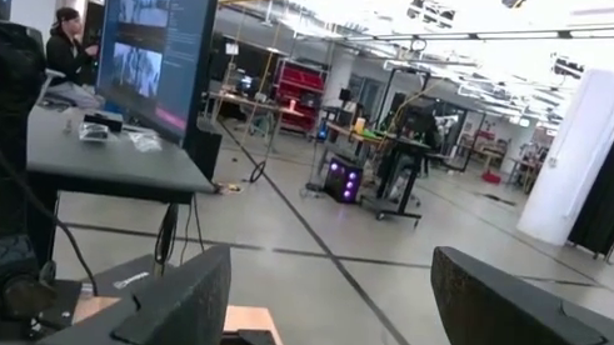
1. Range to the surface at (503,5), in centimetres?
about 491.4 centimetres
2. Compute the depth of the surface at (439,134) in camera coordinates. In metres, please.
about 4.619 metres
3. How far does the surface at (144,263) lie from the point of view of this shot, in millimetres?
about 2107 millimetres
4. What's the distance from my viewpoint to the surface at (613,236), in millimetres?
about 5256 millimetres
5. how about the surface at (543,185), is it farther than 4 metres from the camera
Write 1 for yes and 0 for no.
1
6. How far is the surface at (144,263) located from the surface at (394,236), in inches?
about 107.8 inches
